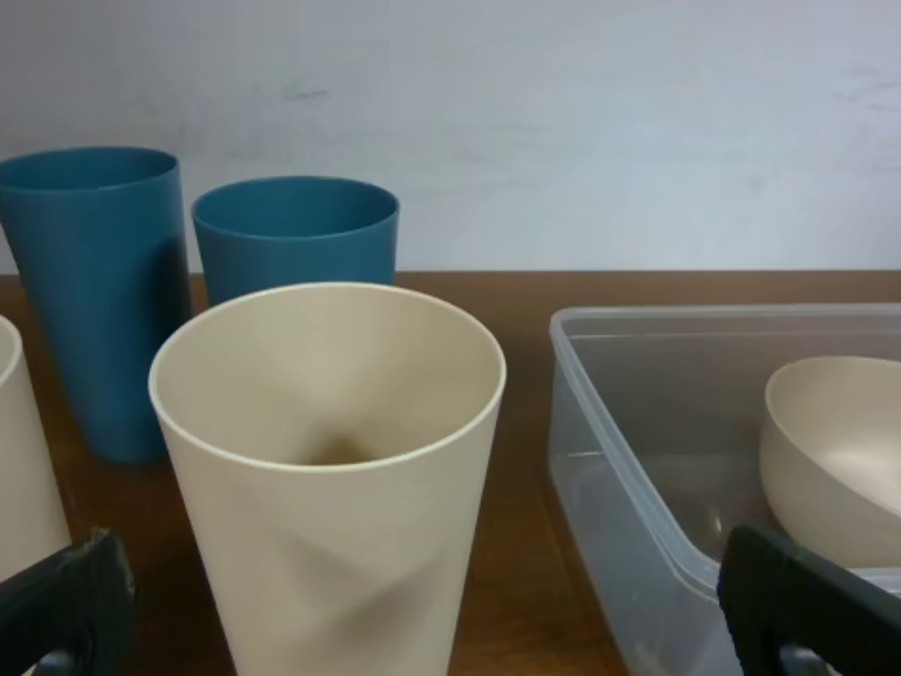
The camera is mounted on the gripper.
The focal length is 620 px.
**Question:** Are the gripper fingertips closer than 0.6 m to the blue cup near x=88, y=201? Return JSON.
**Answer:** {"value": true}

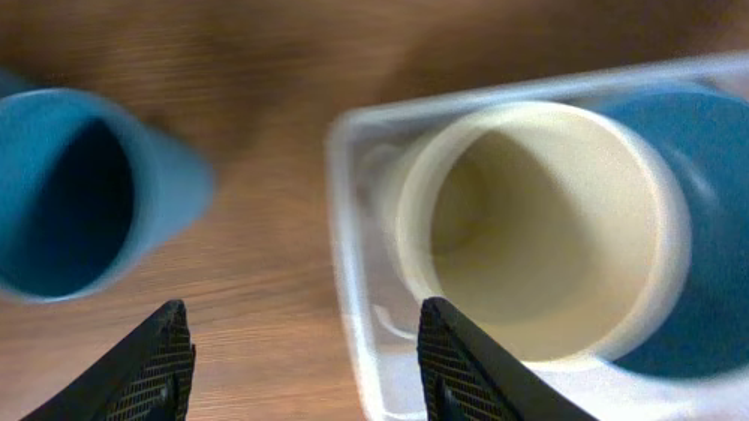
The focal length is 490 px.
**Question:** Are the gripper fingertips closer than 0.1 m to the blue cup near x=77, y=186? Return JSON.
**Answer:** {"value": false}

